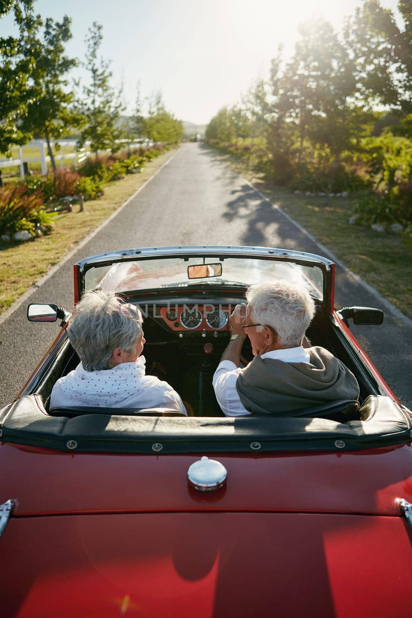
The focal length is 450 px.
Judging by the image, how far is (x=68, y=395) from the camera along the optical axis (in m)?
2.19

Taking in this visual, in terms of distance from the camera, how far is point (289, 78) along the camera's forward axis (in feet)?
72.3

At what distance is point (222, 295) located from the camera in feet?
11.8

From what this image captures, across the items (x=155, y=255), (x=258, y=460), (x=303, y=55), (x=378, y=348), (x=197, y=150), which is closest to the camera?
(x=258, y=460)

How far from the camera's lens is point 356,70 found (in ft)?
63.3

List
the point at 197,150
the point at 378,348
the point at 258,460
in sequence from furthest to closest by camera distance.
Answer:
the point at 197,150, the point at 378,348, the point at 258,460

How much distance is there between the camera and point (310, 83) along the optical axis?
835 inches

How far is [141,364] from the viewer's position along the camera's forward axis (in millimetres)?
2291

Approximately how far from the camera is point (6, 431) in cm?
190

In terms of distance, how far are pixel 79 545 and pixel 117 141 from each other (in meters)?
31.0

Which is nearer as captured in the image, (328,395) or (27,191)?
(328,395)

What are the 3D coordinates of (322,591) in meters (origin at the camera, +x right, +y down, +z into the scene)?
(0.33, 0.81, 1.28)

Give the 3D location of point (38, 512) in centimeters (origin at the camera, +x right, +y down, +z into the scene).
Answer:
(-58, 70, 155)

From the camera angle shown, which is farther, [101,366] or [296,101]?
[296,101]

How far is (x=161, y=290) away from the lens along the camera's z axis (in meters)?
3.55

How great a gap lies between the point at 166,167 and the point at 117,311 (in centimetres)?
3092

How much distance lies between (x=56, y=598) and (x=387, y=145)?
69.2ft

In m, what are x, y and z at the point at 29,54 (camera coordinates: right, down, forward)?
(-6.60, -9.51, 16.86)

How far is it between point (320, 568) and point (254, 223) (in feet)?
39.7

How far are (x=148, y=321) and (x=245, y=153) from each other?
40.1 m

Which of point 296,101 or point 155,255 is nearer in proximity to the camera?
point 155,255

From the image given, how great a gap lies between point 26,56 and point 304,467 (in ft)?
59.9

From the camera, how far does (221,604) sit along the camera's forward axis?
1241mm
